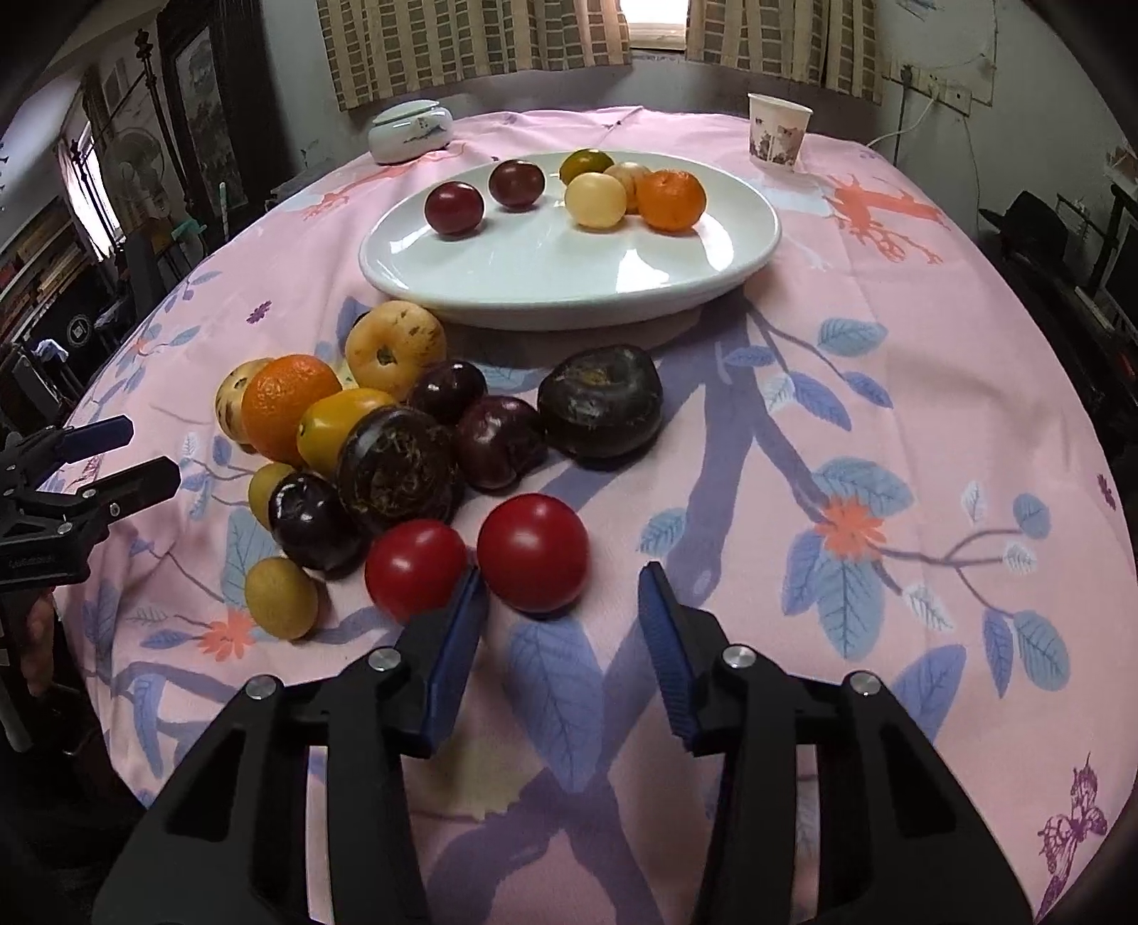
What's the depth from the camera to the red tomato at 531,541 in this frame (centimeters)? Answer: 11.0
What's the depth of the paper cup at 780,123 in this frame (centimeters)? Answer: 30.2
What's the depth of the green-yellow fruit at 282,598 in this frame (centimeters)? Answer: 11.0
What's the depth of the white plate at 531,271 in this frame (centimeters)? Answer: 22.9
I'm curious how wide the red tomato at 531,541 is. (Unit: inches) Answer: 1.2
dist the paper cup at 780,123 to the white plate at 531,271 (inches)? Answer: 13.7
